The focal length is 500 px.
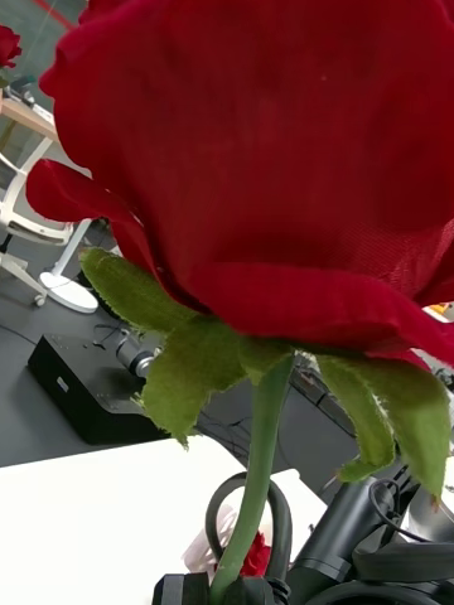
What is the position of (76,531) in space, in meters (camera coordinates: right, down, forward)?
(-0.174, 0.265, 0.546)

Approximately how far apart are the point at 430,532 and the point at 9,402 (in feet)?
7.026

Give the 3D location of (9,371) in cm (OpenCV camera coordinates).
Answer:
(-103.1, 32.7, 229.9)

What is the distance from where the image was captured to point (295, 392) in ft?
15.764

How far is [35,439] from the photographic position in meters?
1.958

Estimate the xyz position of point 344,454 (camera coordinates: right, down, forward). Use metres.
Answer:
(0.960, 1.241, 3.957)

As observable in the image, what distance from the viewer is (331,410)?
15.400 feet

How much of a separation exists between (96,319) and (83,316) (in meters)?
0.133

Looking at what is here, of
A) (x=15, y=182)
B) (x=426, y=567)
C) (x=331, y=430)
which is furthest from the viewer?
(x=331, y=430)

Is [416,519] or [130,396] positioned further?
[130,396]

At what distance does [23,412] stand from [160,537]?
5.431ft

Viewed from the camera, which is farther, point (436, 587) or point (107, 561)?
point (107, 561)

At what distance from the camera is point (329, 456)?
3.687 metres

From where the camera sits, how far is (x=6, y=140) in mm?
4865

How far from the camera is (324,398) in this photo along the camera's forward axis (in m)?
4.743

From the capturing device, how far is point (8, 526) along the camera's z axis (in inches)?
19.52

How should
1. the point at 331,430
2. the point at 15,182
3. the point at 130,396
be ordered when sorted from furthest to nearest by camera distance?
1. the point at 331,430
2. the point at 15,182
3. the point at 130,396

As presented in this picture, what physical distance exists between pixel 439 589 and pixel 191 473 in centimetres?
65.7

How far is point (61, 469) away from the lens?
2.061ft

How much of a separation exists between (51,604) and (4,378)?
1978mm

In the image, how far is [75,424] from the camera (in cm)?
217.4

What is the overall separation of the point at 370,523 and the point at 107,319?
3.659m

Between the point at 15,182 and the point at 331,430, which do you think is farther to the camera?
the point at 331,430
